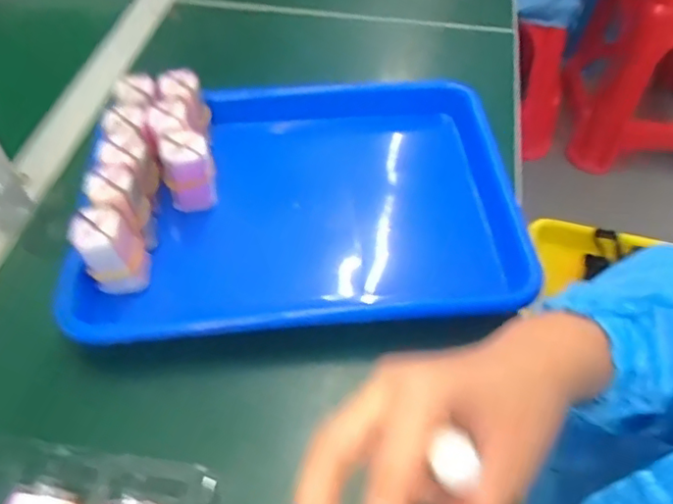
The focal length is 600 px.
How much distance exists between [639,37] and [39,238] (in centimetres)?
158.2

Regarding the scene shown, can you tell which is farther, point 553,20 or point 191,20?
point 553,20

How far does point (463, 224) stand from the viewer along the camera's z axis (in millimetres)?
472

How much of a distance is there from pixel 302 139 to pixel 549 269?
442mm

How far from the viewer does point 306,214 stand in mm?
484

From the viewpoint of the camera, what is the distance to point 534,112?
1459 mm

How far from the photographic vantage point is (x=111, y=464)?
0.346m

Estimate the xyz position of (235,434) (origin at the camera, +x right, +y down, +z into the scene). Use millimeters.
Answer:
(-66, 120, 396)

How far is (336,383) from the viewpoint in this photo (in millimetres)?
405

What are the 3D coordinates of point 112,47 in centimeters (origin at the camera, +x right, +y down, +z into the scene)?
(-27.1, -24.8, 73.0)

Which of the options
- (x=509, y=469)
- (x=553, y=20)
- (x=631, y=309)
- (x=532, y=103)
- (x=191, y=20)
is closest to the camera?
(x=509, y=469)

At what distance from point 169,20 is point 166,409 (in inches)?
17.79

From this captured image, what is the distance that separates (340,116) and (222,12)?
23.1 centimetres

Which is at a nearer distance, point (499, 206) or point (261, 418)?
point (261, 418)

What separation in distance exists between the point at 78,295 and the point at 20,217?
0.087 meters

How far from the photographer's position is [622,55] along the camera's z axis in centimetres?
162.9

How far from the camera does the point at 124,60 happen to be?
2.336 feet

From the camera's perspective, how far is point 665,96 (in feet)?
5.423

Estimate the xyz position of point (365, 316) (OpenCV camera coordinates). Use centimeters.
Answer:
(1.9, 4.2, 39.6)

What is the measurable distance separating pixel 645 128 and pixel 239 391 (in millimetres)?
1375

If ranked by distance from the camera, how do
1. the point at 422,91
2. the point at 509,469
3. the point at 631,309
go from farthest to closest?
1. the point at 422,91
2. the point at 631,309
3. the point at 509,469

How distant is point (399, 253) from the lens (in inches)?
17.83
